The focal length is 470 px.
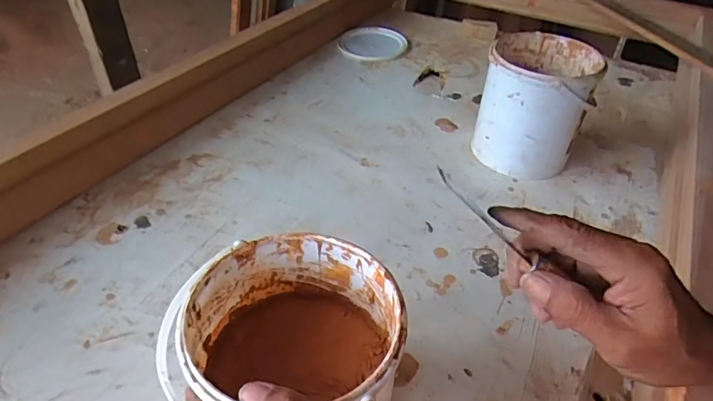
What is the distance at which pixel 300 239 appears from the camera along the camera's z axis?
0.447 meters

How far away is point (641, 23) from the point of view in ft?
3.413

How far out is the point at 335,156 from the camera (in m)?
0.843

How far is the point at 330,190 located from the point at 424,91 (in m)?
0.419

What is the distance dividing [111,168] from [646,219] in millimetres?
866

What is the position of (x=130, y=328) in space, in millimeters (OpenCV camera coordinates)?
(-277, 156, 573)

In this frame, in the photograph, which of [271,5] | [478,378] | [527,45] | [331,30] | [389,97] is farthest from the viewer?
[271,5]

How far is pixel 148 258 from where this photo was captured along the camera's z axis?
0.657 meters

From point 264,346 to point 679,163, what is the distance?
2.434 ft

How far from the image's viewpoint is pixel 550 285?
290 mm

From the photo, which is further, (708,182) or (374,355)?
(708,182)

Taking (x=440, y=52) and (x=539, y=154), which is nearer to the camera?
(x=539, y=154)

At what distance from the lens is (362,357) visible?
444mm

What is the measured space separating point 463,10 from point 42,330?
5.096 feet

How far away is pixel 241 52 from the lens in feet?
3.080

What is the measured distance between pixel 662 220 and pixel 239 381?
0.653 m

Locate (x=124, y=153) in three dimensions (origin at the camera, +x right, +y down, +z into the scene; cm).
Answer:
(-38.6, -7.8, 78.0)

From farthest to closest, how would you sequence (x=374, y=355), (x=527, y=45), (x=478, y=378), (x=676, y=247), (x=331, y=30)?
(x=331, y=30) > (x=527, y=45) > (x=676, y=247) > (x=478, y=378) > (x=374, y=355)

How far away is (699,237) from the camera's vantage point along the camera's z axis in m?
0.590

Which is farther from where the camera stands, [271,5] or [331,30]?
[271,5]

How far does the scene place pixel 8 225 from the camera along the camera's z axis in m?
0.655

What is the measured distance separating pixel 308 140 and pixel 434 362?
1.628 ft

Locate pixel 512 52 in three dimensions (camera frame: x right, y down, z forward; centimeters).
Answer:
(28.6, -27.0, 85.5)
